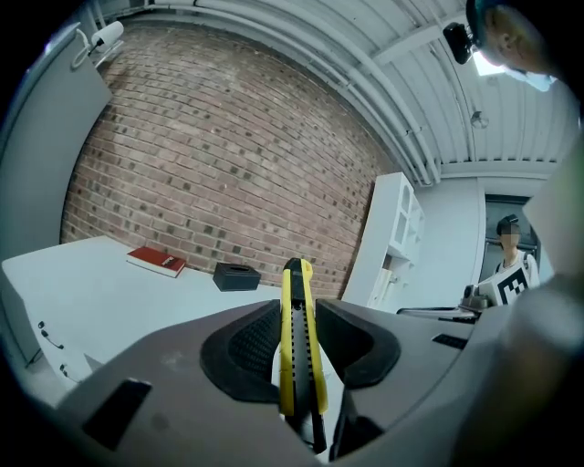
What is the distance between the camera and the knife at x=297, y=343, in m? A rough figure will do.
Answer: 0.09 m
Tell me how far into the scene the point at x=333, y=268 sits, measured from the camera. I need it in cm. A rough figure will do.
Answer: 108 cm
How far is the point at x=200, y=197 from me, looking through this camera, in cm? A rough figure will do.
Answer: 61 cm
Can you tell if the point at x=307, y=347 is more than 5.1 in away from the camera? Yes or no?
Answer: no
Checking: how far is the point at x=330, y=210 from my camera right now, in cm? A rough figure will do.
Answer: 100 cm
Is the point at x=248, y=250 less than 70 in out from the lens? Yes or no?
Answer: yes
